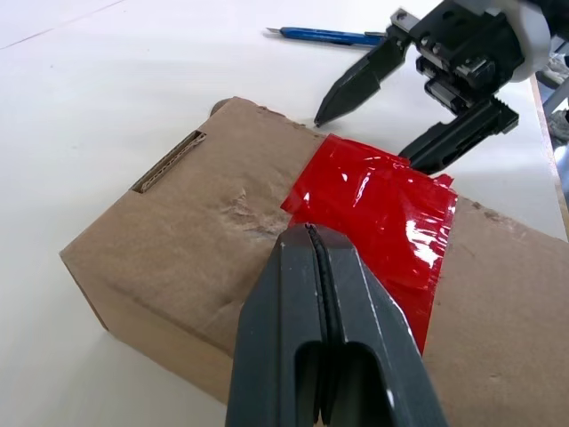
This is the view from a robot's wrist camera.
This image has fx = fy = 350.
[INFO] point column 331, row 218 depth (from camera): 11.1 centimeters.
[INFO] camera depth of point column 316, row 313: 6.1 centimeters.
[INFO] 3D dist point column 316, row 313 to point column 313, row 140: 8.5 centimeters.
[INFO] point column 552, row 26 observed depth: 15.8 centimeters.
[INFO] point column 160, row 238 depth estimate: 10.1 centimeters.
[INFO] straight-line distance point column 160, row 238 to point column 154, row 247: 0.4 centimeters.
